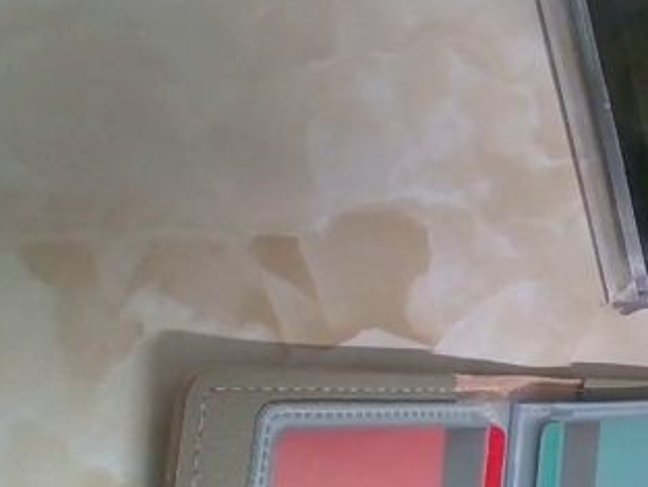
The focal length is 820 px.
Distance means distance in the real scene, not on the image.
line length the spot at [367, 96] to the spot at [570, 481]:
4 inches
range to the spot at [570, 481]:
7 inches
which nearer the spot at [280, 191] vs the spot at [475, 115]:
The spot at [280, 191]
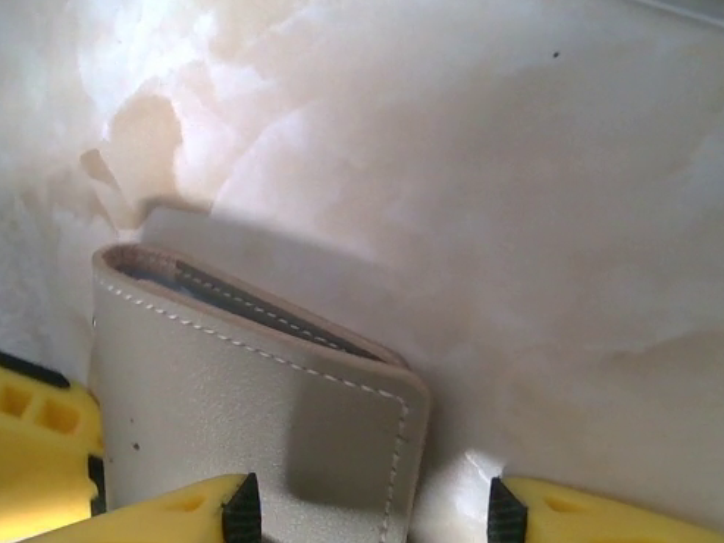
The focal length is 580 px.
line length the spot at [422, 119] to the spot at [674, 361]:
2 inches
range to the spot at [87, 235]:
6 inches
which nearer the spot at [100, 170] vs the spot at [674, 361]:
The spot at [674, 361]
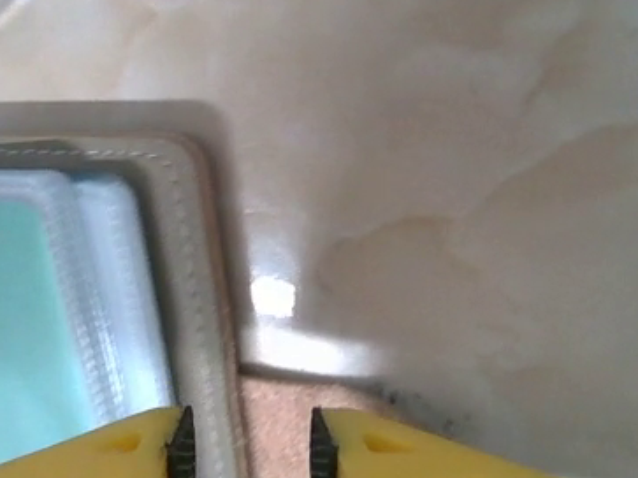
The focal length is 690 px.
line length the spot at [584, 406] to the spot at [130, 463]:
2 inches
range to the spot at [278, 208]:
4 inches
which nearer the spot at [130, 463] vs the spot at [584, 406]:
The spot at [130, 463]
